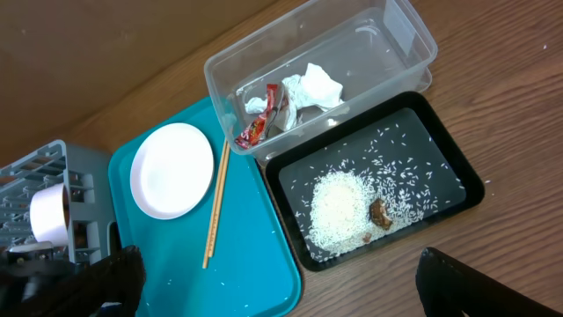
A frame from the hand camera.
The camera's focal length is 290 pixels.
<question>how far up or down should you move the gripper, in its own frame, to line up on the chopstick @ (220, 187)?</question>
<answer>down 20 centimeters</answer>
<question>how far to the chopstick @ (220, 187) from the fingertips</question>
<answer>44 centimeters</answer>
